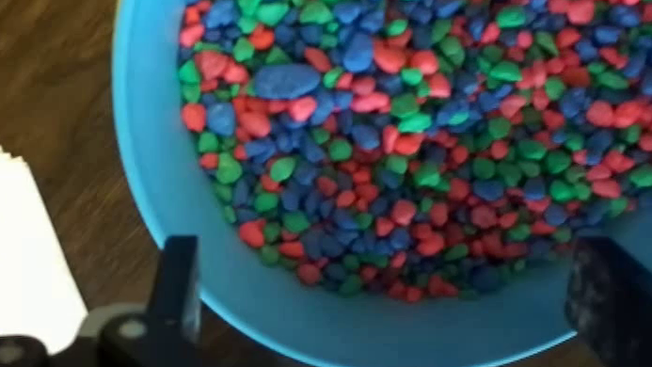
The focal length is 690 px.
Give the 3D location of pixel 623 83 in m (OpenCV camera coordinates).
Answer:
(0.085, -0.029, 0.211)

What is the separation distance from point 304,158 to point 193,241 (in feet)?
0.203

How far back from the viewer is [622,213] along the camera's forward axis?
0.726ft

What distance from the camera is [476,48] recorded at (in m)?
0.206

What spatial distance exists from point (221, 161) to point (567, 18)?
11.0 centimetres

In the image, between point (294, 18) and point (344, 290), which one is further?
point (344, 290)

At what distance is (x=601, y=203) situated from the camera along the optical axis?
21.9cm

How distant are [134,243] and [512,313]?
13.3cm

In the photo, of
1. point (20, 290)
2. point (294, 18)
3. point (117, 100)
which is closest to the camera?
point (117, 100)

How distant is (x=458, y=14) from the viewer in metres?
0.206

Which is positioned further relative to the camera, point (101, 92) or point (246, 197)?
point (101, 92)

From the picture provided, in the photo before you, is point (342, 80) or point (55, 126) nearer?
point (342, 80)

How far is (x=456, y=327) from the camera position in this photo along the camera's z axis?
220mm

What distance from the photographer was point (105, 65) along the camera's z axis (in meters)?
0.223

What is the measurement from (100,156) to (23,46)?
0.044 metres

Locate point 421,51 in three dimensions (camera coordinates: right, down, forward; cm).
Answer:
(2.6, -3.7, 19.5)

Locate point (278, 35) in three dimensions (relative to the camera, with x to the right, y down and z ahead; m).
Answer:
(-0.013, -0.041, 0.190)

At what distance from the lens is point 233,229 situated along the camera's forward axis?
20.4cm

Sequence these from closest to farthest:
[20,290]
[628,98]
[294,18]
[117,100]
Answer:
1. [117,100]
2. [294,18]
3. [628,98]
4. [20,290]

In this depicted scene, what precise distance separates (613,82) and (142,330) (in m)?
0.160

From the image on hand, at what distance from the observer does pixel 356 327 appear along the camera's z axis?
0.697 ft

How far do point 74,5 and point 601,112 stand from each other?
164 mm

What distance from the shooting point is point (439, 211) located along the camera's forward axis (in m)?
0.217
